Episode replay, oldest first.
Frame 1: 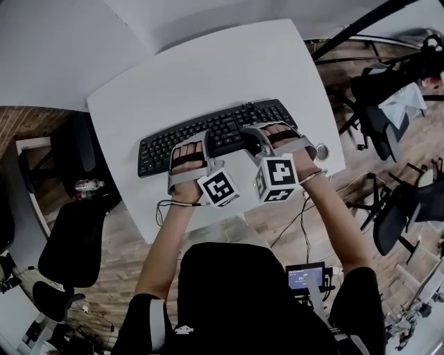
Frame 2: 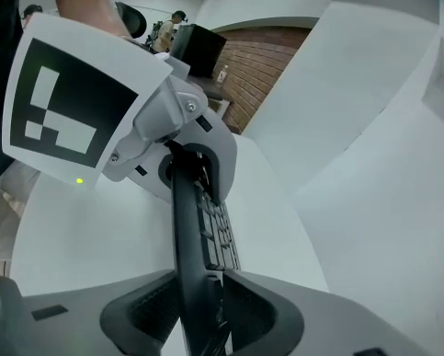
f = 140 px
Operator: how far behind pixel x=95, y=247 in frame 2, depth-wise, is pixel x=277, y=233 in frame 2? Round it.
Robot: 16cm
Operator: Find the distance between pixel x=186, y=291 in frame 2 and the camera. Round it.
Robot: 7cm
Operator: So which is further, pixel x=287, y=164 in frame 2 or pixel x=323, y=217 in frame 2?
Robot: Pixel x=287, y=164 in frame 2
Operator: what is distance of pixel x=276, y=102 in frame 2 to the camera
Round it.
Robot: 52cm
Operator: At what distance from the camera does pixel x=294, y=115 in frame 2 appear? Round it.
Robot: 45cm
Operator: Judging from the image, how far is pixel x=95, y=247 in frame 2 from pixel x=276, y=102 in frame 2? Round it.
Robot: 68cm
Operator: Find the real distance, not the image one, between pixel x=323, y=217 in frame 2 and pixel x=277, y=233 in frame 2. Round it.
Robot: 16cm
